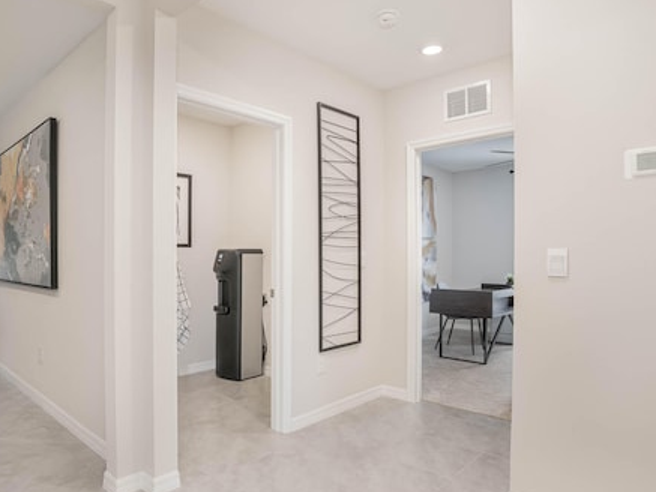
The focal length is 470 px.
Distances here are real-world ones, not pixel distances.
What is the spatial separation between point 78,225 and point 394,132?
8.26ft

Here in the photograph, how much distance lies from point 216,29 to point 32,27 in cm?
110

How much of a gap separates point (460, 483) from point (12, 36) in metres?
3.60

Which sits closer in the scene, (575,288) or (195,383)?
(575,288)

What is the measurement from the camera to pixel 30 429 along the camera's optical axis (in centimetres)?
284

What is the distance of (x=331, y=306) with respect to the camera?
3.44 metres

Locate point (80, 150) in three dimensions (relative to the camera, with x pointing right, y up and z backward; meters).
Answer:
(-1.53, 0.59, -2.74)

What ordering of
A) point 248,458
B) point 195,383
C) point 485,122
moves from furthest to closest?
point 195,383
point 485,122
point 248,458

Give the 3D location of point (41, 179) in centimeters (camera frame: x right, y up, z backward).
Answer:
(-204, 48, -310)

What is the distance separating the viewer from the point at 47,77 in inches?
127

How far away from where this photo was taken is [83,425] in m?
2.72

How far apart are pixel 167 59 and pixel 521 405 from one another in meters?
2.31

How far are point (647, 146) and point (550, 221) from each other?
42 cm

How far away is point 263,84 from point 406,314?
6.85 feet

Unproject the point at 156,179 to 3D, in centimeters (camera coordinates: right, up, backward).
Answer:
(-83, 32, -218)

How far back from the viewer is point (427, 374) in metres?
4.75

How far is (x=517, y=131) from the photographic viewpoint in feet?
7.27

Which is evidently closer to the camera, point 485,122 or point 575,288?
point 575,288

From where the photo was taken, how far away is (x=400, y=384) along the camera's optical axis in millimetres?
3893

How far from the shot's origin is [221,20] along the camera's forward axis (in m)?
2.70

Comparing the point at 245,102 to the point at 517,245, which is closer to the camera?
the point at 517,245

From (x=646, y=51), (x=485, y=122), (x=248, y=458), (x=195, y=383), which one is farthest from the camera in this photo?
(x=195, y=383)

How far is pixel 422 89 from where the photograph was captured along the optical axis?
3.77 meters
